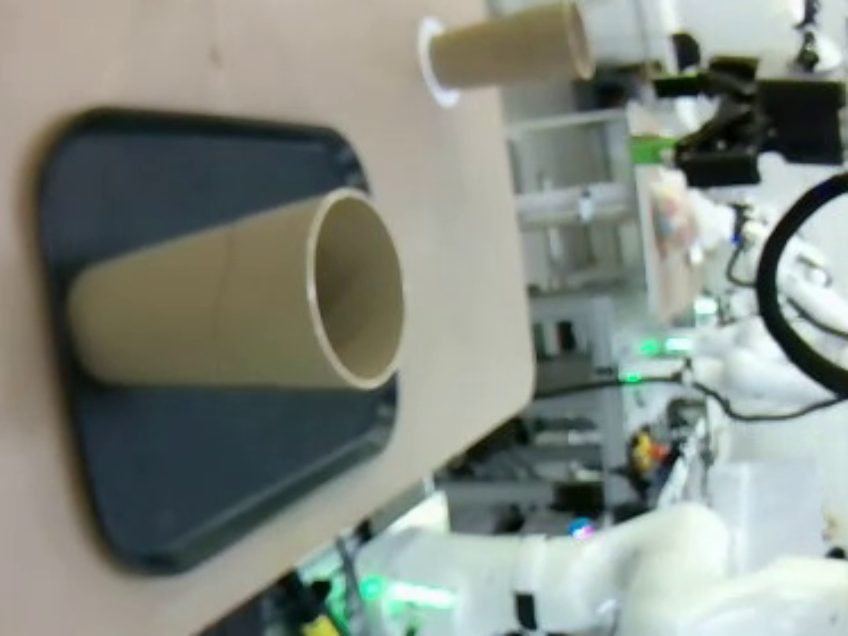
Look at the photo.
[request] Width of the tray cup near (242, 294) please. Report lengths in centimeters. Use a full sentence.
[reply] The span of the tray cup near (242, 294) from edge to edge is 7.4 cm.
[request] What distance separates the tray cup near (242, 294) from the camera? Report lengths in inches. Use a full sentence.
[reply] The tray cup near (242, 294) sits 13.1 in from the camera.
